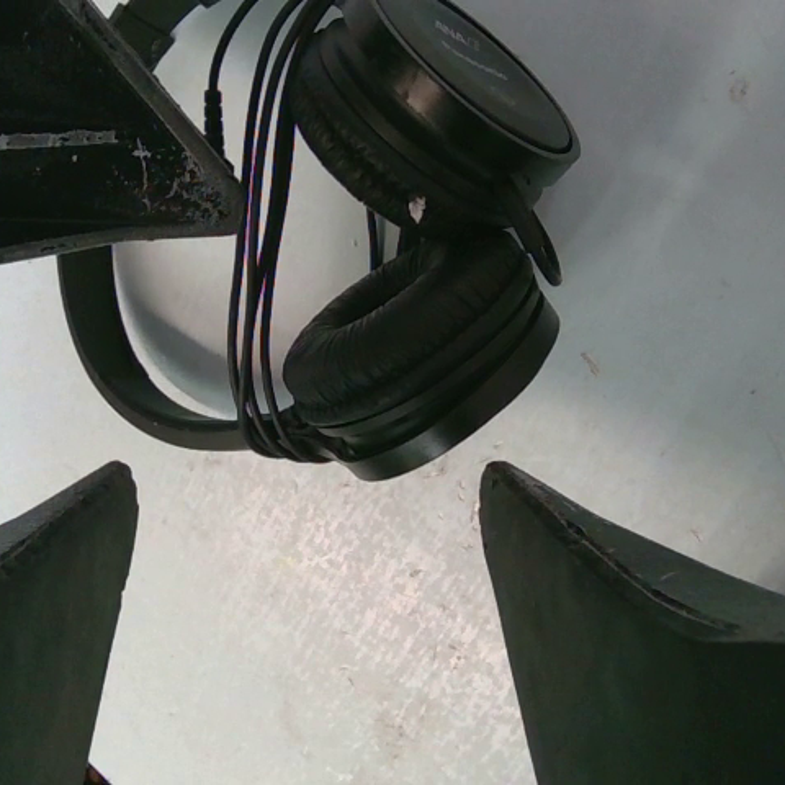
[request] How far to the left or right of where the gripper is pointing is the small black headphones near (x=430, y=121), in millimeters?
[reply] 26 to the right
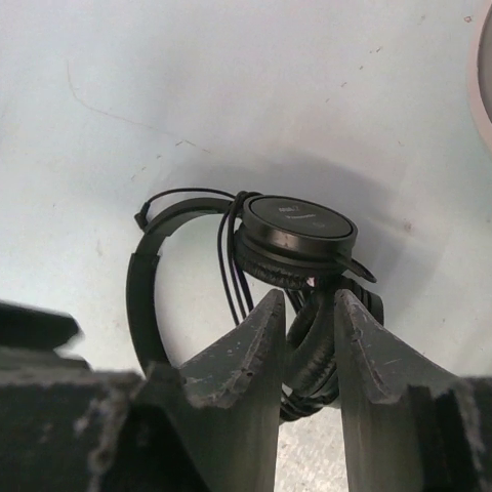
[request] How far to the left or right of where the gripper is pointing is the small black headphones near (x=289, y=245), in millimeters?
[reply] 10 to the left
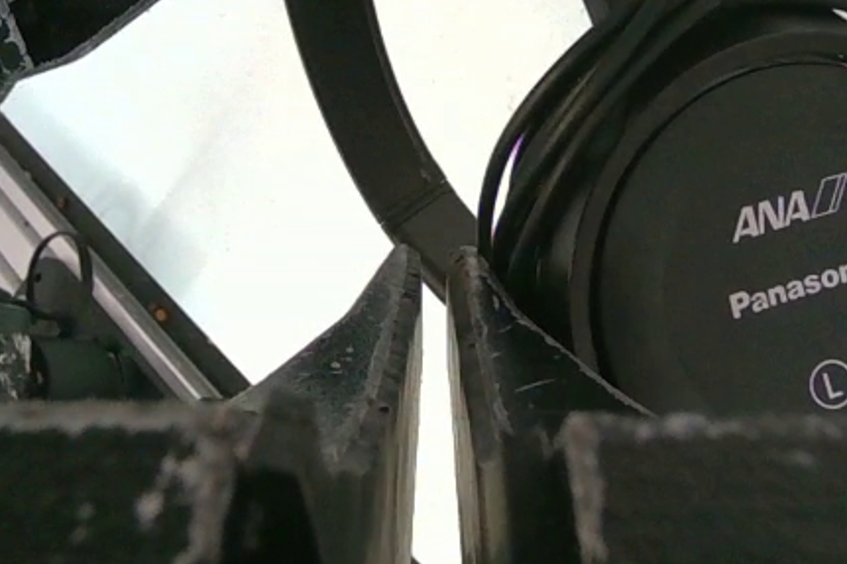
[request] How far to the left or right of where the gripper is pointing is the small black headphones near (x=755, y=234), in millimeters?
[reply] 49 to the right
